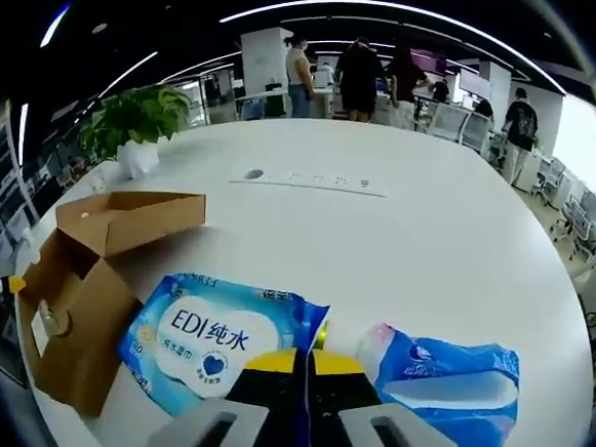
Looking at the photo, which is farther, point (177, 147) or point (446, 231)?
point (177, 147)

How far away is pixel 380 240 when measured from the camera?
25.7 centimetres

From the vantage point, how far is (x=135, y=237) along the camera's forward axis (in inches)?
6.54

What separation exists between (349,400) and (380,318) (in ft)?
0.444

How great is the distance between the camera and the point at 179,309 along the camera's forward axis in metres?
0.143

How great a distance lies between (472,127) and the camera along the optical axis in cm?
179.4

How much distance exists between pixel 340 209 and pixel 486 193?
385 mm

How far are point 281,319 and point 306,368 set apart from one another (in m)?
0.038

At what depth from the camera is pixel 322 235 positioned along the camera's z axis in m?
0.270

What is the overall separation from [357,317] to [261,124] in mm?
861

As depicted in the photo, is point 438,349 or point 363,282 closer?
point 438,349

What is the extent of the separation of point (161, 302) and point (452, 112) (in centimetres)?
252.0

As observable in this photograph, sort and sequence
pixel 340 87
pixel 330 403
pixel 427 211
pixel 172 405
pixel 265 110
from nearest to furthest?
1. pixel 330 403
2. pixel 172 405
3. pixel 427 211
4. pixel 340 87
5. pixel 265 110

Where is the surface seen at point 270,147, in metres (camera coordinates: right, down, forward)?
(-0.076, -0.211, 0.567)

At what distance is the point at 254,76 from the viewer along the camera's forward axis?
4.506 meters

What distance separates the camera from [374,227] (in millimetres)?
278

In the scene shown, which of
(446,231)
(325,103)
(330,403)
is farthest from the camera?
(325,103)

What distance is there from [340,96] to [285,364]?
3010mm

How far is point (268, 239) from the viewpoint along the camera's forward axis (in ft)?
0.888

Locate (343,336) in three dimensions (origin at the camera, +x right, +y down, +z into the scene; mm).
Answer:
(39, 97, 165)

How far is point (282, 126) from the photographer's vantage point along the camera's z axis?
77.2 cm

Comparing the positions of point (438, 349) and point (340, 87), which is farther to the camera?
point (340, 87)

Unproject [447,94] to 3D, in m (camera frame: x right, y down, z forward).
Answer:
(2.380, -2.207, 2.448)
